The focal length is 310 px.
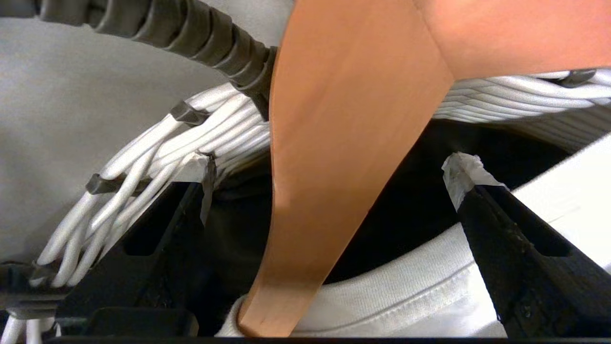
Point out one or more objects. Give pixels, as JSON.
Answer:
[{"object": "wooden hanger", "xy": [343, 144]}]

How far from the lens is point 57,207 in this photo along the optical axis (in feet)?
1.438

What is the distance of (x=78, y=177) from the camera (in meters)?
0.424
